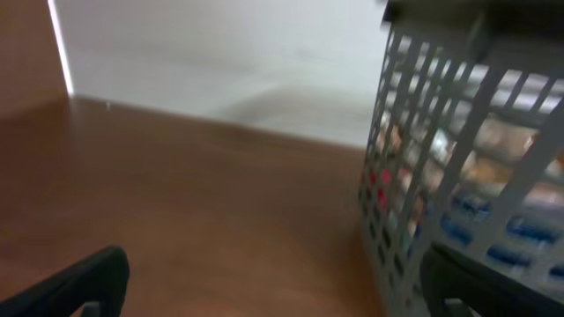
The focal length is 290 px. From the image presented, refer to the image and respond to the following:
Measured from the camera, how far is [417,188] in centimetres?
22.1

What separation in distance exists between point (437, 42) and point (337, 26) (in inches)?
14.64

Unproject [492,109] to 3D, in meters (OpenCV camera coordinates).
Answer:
(0.110, -0.026, 0.148)

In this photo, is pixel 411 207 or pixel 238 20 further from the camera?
pixel 238 20

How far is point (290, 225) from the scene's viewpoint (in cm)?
37.2

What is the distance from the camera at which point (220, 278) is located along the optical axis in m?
0.289

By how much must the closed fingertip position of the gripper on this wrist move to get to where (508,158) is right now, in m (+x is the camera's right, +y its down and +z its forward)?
(0.116, -0.034, 0.048)

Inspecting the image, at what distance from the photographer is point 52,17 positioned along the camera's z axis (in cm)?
58.5

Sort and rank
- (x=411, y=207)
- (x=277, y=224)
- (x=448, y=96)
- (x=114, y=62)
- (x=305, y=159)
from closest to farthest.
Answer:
1. (x=448, y=96)
2. (x=411, y=207)
3. (x=277, y=224)
4. (x=305, y=159)
5. (x=114, y=62)

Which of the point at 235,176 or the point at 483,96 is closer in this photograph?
the point at 483,96

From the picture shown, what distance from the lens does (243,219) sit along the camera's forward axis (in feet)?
1.215

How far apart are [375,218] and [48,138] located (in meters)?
0.536

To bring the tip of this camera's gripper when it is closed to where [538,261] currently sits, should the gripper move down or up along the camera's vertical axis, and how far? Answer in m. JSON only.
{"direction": "down", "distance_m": 0.022}

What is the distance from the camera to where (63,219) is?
0.328m

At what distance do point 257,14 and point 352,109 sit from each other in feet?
0.862

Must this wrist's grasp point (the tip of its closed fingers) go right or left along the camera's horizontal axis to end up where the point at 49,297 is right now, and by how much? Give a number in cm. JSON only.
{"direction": "left", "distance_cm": 4.7}

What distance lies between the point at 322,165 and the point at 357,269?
9.08 inches

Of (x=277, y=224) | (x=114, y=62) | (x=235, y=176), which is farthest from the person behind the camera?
(x=114, y=62)

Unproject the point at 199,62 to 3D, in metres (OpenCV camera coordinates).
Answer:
(-0.172, -0.201, 0.592)

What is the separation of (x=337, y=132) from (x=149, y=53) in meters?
0.431

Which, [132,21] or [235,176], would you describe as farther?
[132,21]

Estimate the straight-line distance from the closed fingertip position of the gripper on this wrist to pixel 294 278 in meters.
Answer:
0.225

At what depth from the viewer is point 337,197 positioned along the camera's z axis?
1.445ft

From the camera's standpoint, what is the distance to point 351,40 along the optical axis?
53.5 cm

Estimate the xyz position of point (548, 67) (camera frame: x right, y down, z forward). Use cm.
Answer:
(11.5, -4.0, 12.3)

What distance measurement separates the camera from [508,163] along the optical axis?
5.68 inches
